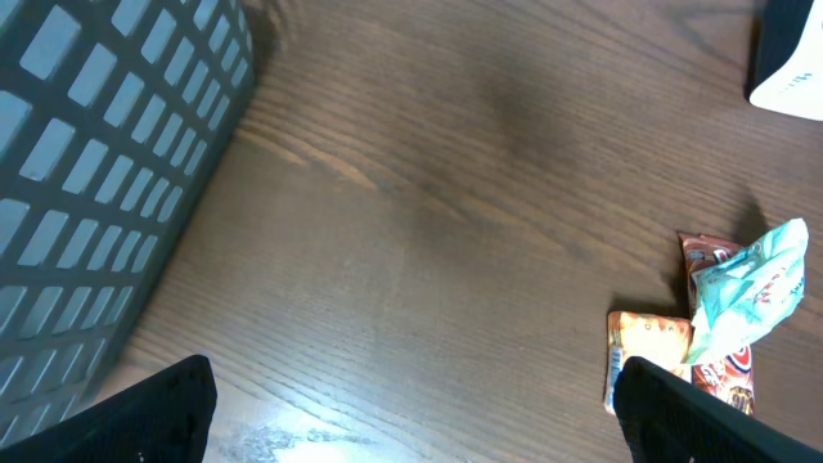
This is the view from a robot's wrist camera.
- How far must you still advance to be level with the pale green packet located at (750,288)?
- 17.1 centimeters.
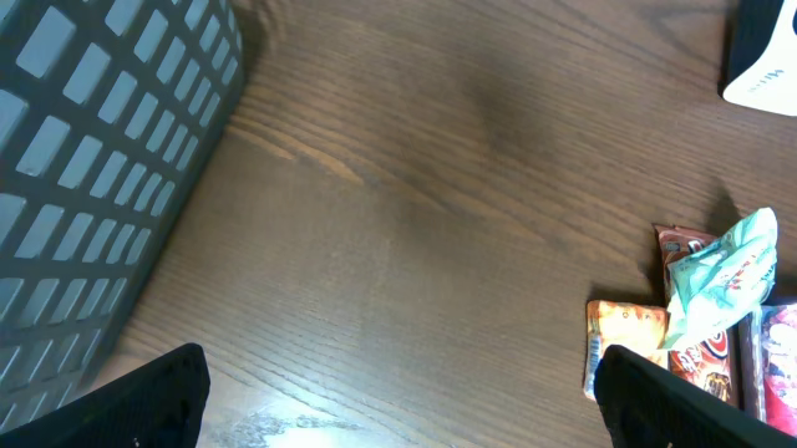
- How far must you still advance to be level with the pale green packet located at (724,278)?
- 17.2 centimeters.
